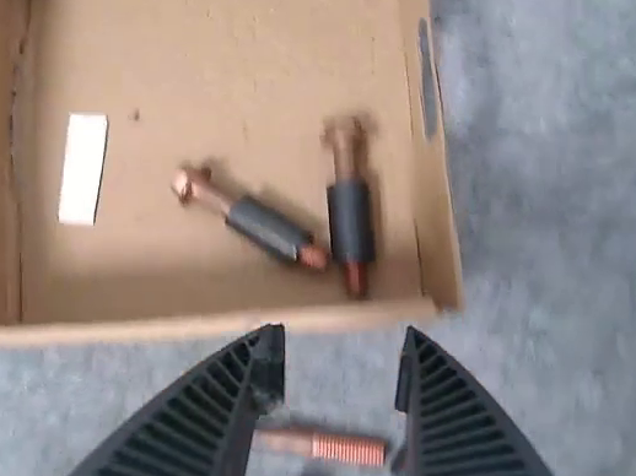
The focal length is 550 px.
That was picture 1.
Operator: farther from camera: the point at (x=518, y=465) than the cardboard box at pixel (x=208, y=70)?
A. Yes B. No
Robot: B
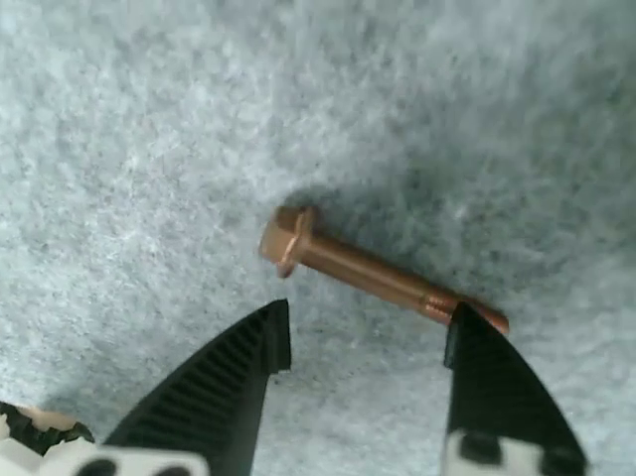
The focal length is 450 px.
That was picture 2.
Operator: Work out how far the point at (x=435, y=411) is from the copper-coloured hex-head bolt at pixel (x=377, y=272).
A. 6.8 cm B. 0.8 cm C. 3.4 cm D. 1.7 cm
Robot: A
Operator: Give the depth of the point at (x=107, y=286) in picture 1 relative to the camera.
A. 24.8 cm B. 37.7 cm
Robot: A
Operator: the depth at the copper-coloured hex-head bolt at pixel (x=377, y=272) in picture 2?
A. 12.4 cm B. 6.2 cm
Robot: A
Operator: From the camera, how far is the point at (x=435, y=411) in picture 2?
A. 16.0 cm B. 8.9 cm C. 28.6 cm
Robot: A
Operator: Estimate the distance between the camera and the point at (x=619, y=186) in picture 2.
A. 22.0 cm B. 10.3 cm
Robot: B
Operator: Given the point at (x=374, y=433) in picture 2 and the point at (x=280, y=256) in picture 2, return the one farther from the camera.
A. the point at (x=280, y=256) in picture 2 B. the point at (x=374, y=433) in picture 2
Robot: B
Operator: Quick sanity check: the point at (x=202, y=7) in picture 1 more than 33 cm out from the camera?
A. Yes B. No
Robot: B
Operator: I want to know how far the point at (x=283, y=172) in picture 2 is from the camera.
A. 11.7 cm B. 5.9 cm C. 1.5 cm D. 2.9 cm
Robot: A
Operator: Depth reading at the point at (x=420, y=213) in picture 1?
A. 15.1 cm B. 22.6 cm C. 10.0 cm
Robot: B
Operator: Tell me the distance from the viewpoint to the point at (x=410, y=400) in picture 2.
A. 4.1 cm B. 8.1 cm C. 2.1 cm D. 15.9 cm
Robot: D
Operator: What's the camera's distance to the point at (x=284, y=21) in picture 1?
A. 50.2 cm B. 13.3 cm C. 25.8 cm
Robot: C
